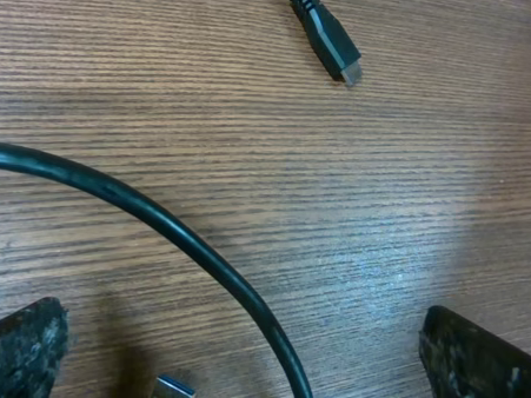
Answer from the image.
> In this wrist-cam shot, is the small plug at pixel [338, 54] on the left or the right side of the fingers?
The answer is right.
> To get the small plug at pixel [338, 54] straight ahead of the gripper, up or down in its camera view?
Go up.
> How much more must the gripper move forward for its fingers to be level with the small plug at pixel [338, 54]?
Approx. 3.7 inches.
